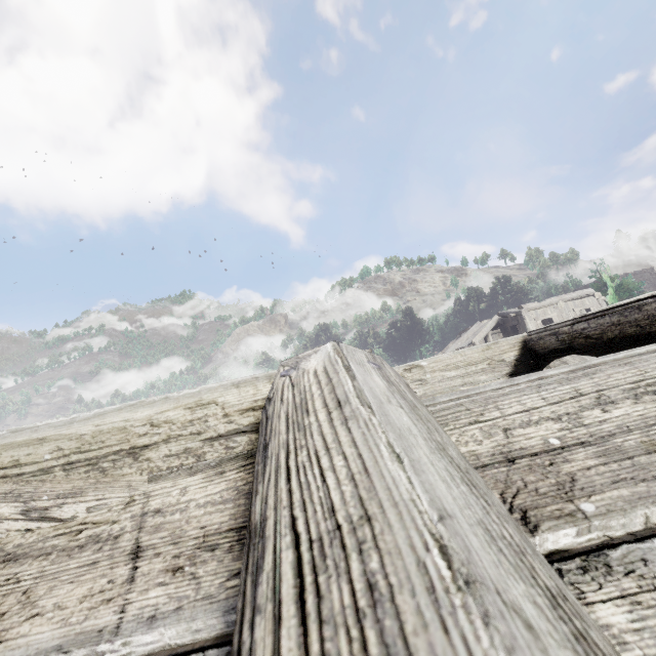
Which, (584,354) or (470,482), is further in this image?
(584,354)

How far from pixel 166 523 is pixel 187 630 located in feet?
1.08

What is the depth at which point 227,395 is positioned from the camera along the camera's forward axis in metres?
1.21

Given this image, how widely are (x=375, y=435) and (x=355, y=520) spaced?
17 cm

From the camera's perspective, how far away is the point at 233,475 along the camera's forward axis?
106 cm

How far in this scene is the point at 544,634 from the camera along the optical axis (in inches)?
12.6

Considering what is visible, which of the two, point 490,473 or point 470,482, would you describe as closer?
point 470,482

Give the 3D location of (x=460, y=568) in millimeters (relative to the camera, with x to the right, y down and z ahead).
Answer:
(144, 260, 355)

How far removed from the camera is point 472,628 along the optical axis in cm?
30

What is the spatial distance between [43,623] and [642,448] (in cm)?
148

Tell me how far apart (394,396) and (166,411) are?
2.82 feet

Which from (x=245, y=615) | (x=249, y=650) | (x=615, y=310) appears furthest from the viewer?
(x=615, y=310)

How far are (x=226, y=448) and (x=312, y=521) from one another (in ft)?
2.56

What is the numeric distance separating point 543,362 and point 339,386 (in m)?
3.56

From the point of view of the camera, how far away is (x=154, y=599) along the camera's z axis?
0.73 m

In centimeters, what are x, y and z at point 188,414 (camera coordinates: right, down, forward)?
(-51, 32, 119)

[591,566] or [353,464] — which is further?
[591,566]

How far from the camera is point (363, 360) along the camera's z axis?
0.99m

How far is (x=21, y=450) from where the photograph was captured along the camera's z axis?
3.84 ft

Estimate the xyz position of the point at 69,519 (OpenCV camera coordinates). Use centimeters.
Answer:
(-81, 60, 102)

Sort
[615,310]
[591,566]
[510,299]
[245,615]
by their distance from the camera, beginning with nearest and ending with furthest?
[245,615] → [591,566] → [615,310] → [510,299]

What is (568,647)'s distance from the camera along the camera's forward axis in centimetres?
32

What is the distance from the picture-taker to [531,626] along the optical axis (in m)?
0.32
